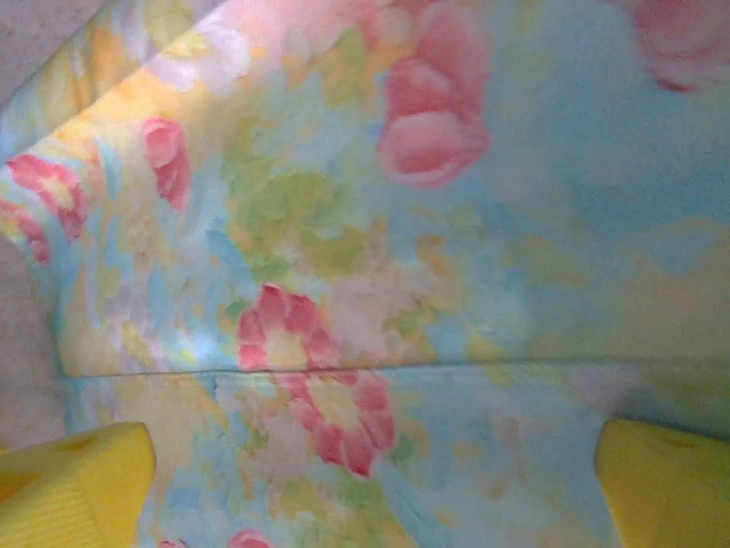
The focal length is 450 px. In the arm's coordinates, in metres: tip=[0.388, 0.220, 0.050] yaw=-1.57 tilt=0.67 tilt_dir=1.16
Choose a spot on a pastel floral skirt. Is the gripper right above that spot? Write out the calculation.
Pastel floral skirt: at (373, 248)
Where the gripper would land: (454, 379)
Offset right in the image ≈ -0.026 m
Offset up in the image ≈ 0.035 m
Image right, in the arm's axes = (cos(yaw), sin(yaw)) = (cos(-1.57), sin(-1.57)) = (0.001, -1.000)
Image up, in the arm's axes = (-sin(yaw), cos(yaw)) = (1.000, 0.001)
Move = offset right · image right + offset up · image up = -0.026 · (0.001, -1.000) + 0.035 · (1.000, 0.001) = (0.035, 0.026) m
New position = tip + move = (0.388, 0.220) + (0.035, 0.026) = (0.423, 0.246) m
Length of the move = √(0.035² + 0.026²) = 0.044 m
Lined up (within 0.02 m)? 0.044 ≥ 0.02, so no
